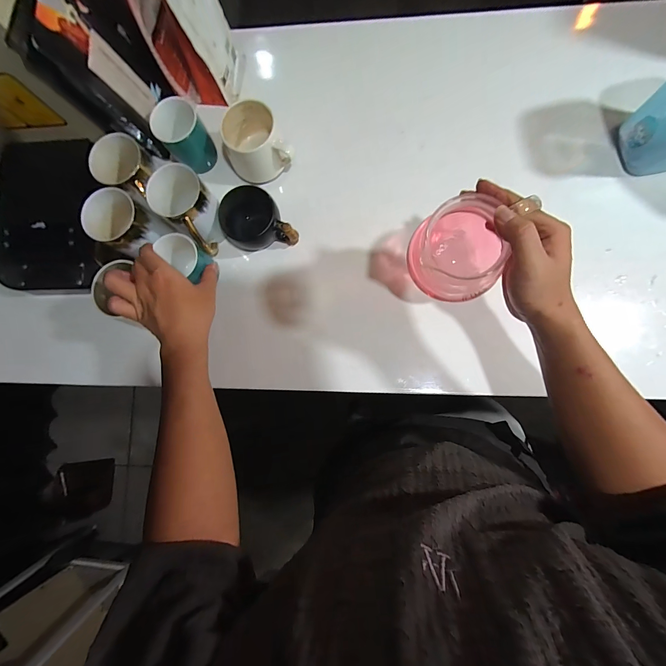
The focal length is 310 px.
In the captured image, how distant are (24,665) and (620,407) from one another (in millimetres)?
1395

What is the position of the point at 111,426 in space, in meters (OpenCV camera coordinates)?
(-1.081, 0.454, 1.533)

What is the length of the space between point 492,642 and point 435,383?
300 mm

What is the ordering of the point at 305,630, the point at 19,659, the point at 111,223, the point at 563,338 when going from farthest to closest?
1. the point at 19,659
2. the point at 111,223
3. the point at 563,338
4. the point at 305,630

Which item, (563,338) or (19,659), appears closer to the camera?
(563,338)

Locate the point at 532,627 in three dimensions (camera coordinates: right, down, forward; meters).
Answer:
(0.106, 0.156, 0.167)

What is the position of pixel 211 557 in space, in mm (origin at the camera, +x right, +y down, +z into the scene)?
(-105, 194, 272)

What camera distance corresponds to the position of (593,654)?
0.499ft

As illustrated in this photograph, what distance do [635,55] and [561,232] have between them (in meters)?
0.460

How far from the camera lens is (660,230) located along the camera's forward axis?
1.429ft

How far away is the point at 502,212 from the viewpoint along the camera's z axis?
0.269m

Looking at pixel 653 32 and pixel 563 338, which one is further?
pixel 653 32

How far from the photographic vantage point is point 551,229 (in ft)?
0.894

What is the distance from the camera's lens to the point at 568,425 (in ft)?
0.996

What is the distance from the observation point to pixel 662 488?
0.851 feet

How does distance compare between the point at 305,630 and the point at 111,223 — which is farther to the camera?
the point at 111,223

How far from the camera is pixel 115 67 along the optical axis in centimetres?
39.9

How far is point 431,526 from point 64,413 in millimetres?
1743

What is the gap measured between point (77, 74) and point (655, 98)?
0.699 meters

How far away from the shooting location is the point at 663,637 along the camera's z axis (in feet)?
0.514

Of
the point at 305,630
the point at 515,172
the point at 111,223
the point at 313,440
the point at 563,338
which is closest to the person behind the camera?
the point at 305,630

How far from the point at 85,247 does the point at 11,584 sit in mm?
1293

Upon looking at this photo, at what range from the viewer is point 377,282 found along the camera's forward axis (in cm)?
46.6
